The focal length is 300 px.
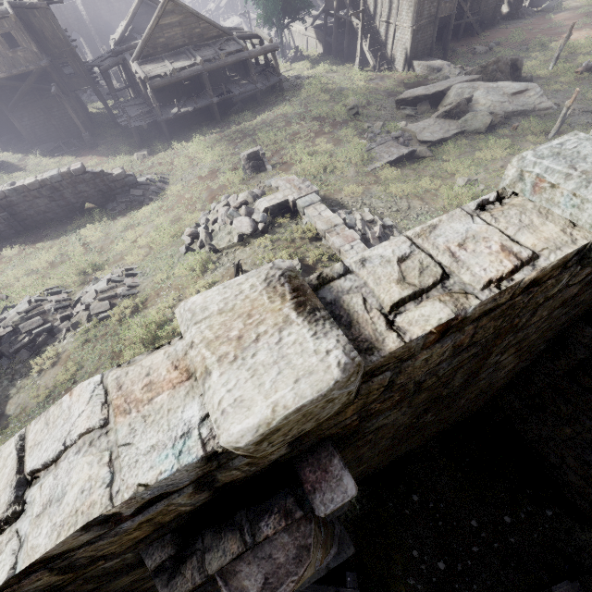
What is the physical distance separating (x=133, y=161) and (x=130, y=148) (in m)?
2.60

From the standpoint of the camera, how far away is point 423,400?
2.79 m

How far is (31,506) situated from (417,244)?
2.31 metres

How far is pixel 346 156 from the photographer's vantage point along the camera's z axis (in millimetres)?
16797

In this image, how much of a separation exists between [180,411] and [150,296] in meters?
11.6

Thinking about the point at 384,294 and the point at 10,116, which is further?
the point at 10,116

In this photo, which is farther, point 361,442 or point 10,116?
point 10,116

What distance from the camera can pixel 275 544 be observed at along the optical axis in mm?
1790

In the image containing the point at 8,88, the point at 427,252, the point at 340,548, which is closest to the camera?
the point at 427,252

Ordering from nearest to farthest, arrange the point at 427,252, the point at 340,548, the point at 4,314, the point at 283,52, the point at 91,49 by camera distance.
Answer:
the point at 427,252 < the point at 340,548 < the point at 4,314 < the point at 283,52 < the point at 91,49

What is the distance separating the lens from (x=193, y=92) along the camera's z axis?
2603cm

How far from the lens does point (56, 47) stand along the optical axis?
24.1 metres

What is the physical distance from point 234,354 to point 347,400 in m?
0.56

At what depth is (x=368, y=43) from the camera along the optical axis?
2972cm

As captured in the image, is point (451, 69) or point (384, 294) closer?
point (384, 294)

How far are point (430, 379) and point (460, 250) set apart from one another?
1074 mm

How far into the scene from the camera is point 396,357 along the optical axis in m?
1.51

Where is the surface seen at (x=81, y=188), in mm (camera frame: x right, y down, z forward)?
(-12717, -6400, 17578)

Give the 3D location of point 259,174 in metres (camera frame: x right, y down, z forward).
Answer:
(-2.08, -6.93, 16.86)

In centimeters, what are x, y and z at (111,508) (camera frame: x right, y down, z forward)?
(-72, 83, 115)

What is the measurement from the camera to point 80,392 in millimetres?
1457

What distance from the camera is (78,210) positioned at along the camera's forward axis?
59.9 ft

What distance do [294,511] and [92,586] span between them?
1341mm
